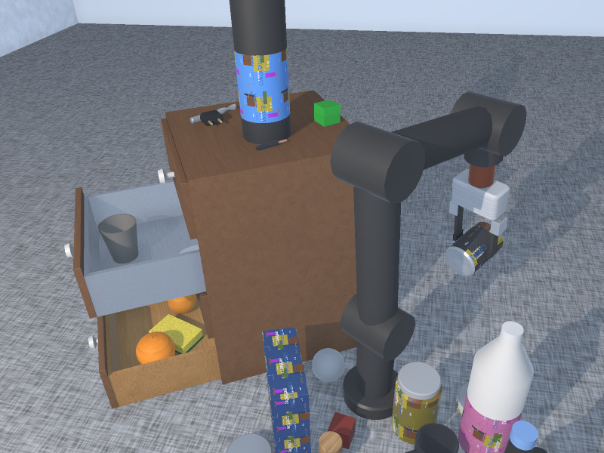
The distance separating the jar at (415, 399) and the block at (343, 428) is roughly 14.7 cm.
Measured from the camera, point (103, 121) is 230.8 cm away.
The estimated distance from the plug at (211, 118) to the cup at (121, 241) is 29.1 cm.
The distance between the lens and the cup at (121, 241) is 102.2 cm.
